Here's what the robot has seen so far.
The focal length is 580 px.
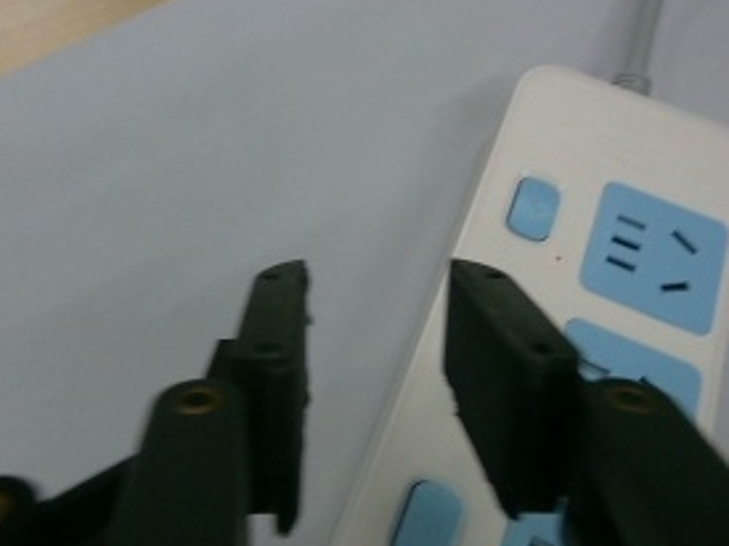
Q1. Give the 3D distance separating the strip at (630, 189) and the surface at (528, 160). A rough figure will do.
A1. Around 28 mm, point to point.

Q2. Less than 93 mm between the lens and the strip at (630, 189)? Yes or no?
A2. No

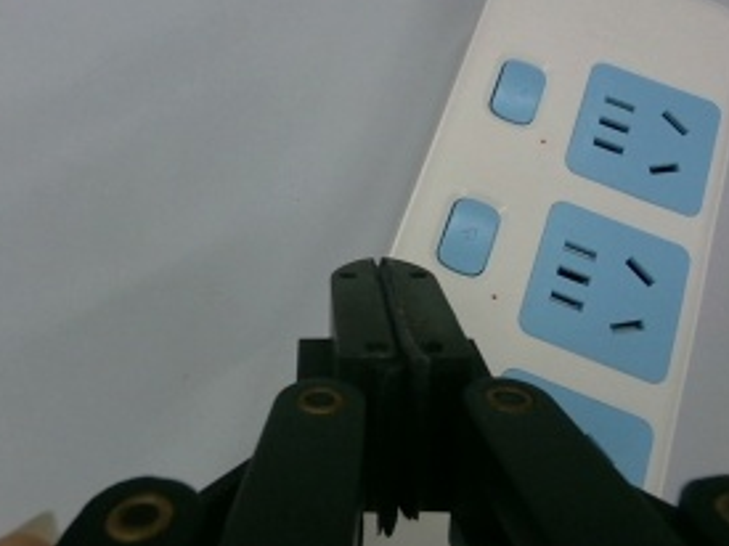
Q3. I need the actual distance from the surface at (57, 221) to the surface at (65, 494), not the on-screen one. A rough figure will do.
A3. I'd say 73 mm.

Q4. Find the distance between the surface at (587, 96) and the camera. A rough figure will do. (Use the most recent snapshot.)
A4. The surface at (587, 96) sits about 148 mm away.

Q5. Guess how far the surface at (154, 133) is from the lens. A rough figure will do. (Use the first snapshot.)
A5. I'd estimate 189 mm.

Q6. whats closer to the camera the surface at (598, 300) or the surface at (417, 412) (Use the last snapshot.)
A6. The surface at (417, 412) is closer.

